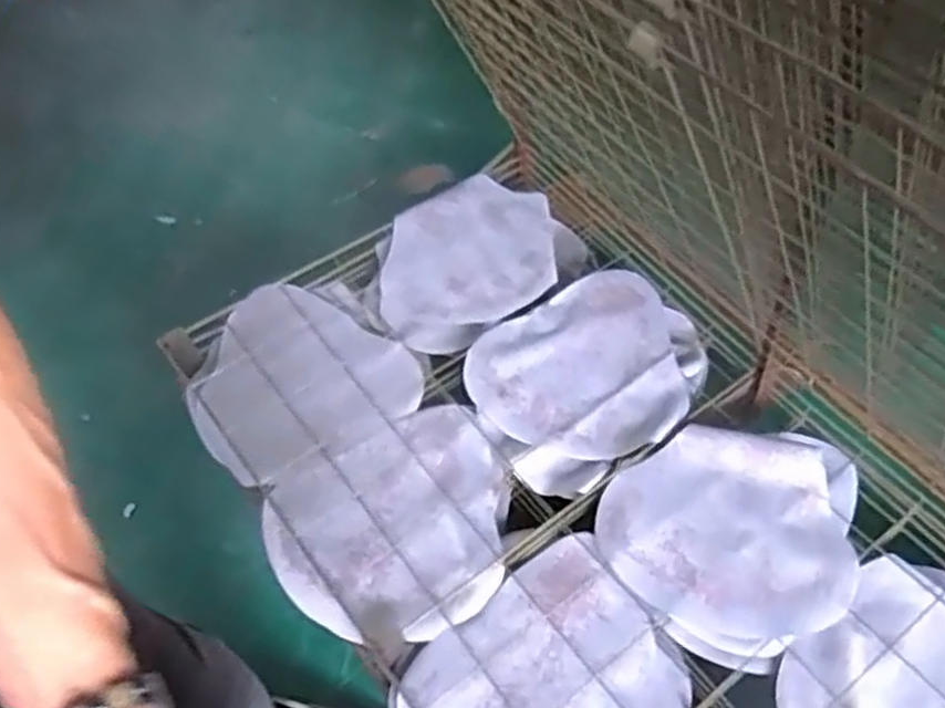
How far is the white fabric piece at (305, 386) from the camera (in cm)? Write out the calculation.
Edges: (205, 448), (407, 348)
Real size ≈ 33.6 cm
Size in pixels = √((407 − 205)² + (448 − 348)²) = 225 px
Focal length ≈ 810 px
Depth = focal length × real size ÷ size in pixels = 810 × 33.6 ÷ 225 = 121.0 cm
